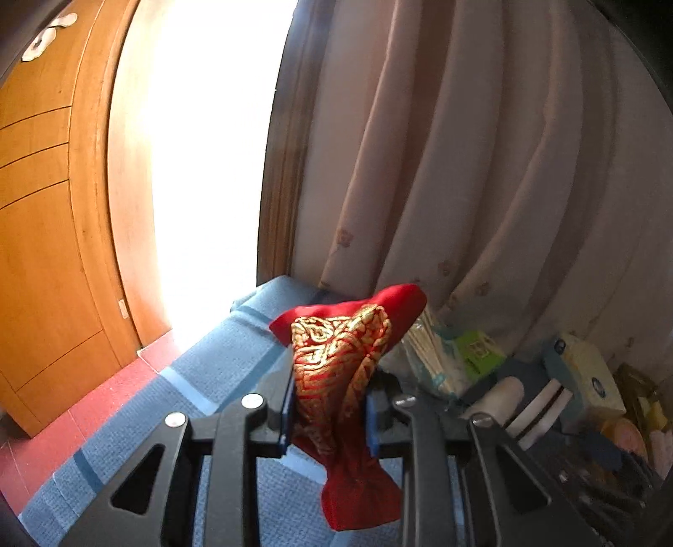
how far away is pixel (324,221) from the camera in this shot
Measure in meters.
0.318 meters
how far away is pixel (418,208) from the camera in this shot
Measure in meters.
0.215 meters
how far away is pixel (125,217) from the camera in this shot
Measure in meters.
0.768 meters
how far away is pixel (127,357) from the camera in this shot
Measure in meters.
0.926 meters
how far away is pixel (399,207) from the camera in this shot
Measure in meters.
0.230 meters
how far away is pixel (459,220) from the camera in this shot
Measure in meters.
0.211 meters
